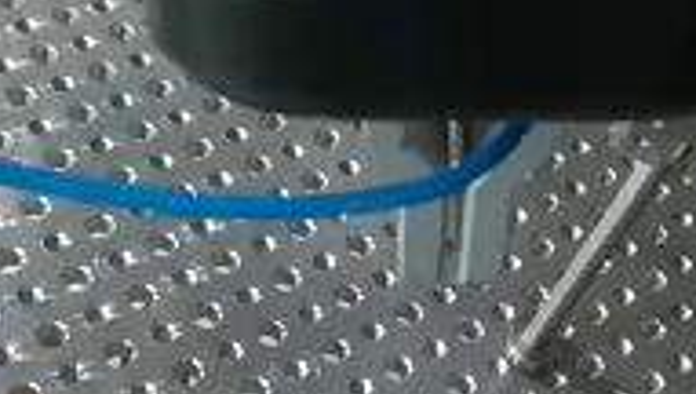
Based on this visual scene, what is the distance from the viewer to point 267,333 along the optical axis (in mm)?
343

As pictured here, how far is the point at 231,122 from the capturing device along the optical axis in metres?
0.38

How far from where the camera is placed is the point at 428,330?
1.141ft

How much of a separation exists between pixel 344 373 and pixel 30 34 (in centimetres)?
16.3

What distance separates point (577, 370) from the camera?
35.0 cm

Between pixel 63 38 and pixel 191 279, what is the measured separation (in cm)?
10.4

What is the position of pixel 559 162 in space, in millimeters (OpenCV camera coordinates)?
(77, -13, 401)

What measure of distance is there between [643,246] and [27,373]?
208 millimetres

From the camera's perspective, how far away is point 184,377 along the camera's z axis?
0.33m

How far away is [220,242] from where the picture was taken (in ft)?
1.16

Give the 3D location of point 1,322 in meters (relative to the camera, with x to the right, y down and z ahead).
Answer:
(-0.100, 0.036, 0.322)

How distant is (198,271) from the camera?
34.5cm

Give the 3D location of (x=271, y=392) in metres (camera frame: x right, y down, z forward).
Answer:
(-0.022, 0.057, 0.326)

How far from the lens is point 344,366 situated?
33.5 centimetres

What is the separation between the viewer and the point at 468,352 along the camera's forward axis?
346 mm

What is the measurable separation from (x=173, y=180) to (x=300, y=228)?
0.04 m

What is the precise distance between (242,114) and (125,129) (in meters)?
0.04
